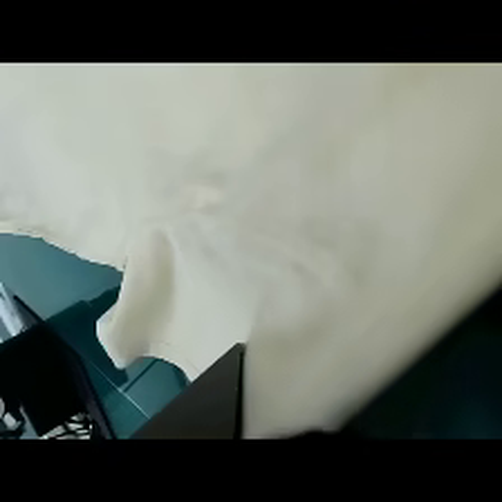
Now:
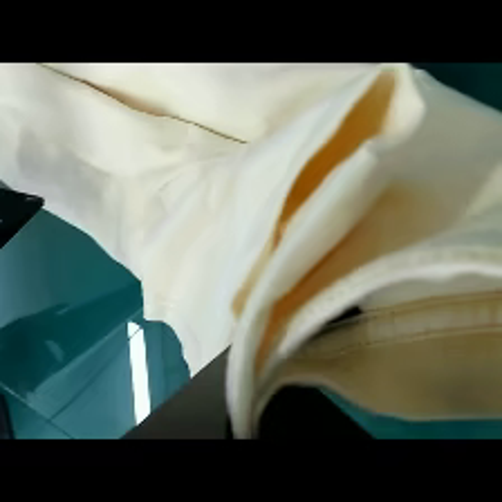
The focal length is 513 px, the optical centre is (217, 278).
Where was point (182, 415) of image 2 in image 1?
on the gripper
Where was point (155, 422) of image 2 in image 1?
on the gripper
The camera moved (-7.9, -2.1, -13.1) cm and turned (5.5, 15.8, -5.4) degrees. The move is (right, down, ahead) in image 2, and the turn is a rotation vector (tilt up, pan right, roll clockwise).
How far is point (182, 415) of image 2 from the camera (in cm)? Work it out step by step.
Same point in image 1: it moves with the camera, so can't triangulate
Depth by eye ≈ 11.5 cm
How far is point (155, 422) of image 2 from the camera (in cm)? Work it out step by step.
Same point in image 1: it moves with the camera, so can't triangulate
Depth by eye ≈ 11.5 cm
